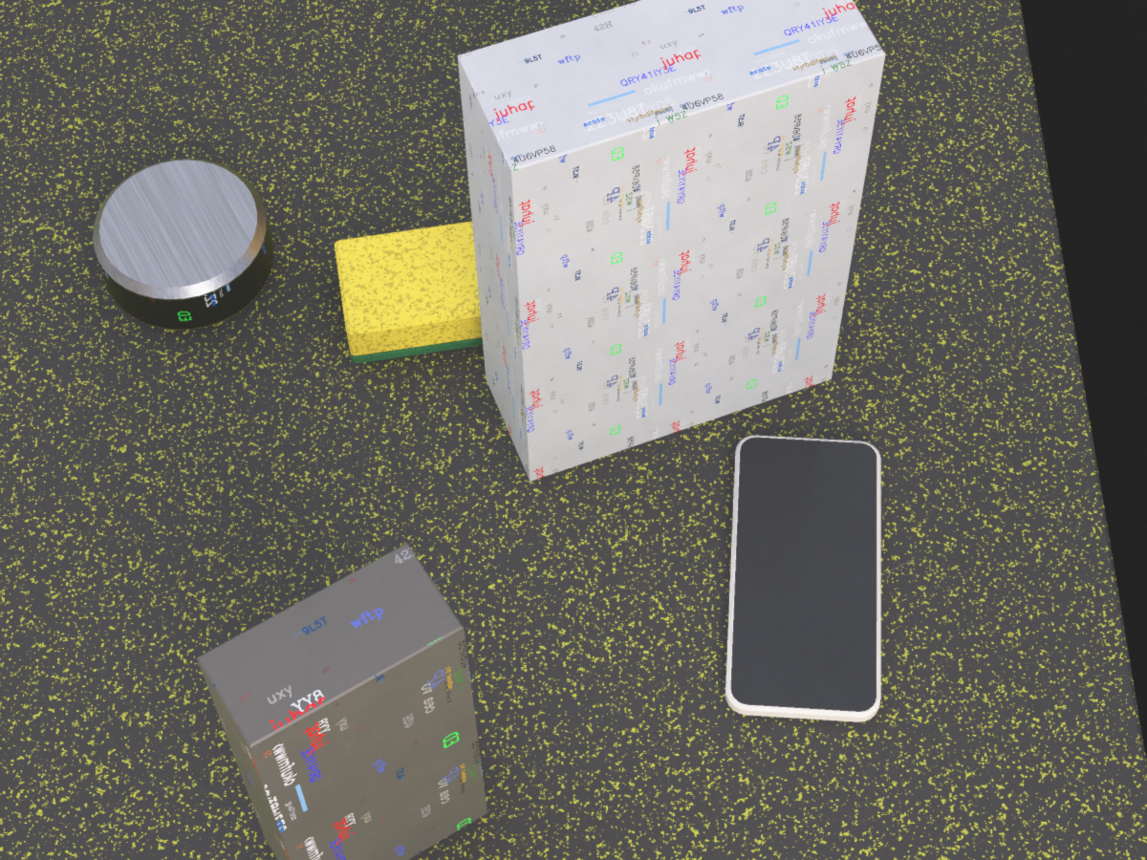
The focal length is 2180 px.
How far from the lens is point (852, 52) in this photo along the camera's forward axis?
851 mm

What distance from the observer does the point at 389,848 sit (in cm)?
91.0

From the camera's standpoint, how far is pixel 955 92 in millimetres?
1146

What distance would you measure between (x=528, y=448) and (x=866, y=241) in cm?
22.0

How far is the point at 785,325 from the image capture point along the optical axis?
1.00m

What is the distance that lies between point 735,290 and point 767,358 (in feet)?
0.23

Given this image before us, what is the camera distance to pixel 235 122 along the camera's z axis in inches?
44.95

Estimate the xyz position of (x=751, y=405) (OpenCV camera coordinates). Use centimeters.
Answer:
(8.6, -1.2, 104.7)

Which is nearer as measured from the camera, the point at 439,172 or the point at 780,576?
the point at 780,576

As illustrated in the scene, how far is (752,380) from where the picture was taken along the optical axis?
3.370ft

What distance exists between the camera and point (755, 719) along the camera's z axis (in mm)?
965

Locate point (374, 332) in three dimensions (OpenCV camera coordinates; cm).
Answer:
(-9.5, -4.7, 104.2)

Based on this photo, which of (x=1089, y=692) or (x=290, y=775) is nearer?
(x=290, y=775)

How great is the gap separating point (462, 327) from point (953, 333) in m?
0.24

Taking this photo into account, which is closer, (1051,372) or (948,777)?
(948,777)

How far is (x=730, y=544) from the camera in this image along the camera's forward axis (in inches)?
39.78

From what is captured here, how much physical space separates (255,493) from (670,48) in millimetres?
313
